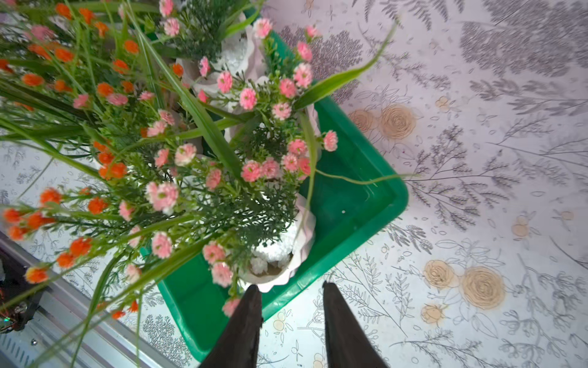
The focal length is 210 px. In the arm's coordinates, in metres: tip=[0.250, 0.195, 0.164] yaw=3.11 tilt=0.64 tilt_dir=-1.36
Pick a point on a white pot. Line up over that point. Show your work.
White pot: pixel (266, 281)
Going straight down, the gripper lands at: (309, 257)
Gap right in the image: about -0.035 m
Gap up in the image: about -0.017 m
Image right, in the arm's axes = (cos(yaw), sin(yaw)) = (cos(3.11), sin(3.11)) = (-1.000, 0.032)
Image up, in the arm's axes = (-sin(yaw), cos(yaw)) = (-0.032, -1.000)
Move = gap right * image right + gap up * image up = -0.035 * (-1.000, 0.032) + (-0.017) * (-0.032, -1.000) = (0.036, 0.016) m
Target = tip + move = (0.250, 0.195) + (0.036, 0.016) = (0.286, 0.211) m
Distance to move = sqrt(0.036^2 + 0.016^2) = 0.039 m
Lined up before the move (within 0.02 m)? 0.039 >= 0.02, so no
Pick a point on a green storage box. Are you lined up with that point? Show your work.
Green storage box: pixel (352, 210)
Going straight down, the gripper lands at: (309, 257)
Gap right in the image: about 0.045 m
Gap up in the image: about 0.040 m
Image right, in the arm's axes = (cos(yaw), sin(yaw)) = (cos(3.11), sin(3.11)) = (-1.000, 0.032)
Image up, in the arm's axes = (-sin(yaw), cos(yaw)) = (-0.032, -1.000)
Move = gap right * image right + gap up * image up = 0.045 * (-1.000, 0.032) + 0.040 * (-0.032, -1.000) = (-0.046, -0.039) m
Target = tip + move = (0.250, 0.195) + (-0.046, -0.039) = (0.204, 0.156) m
Distance to move = sqrt((-0.046)^2 + (-0.039)^2) = 0.060 m
Lined up (within 0.02 m)? 0.060 >= 0.02, so no
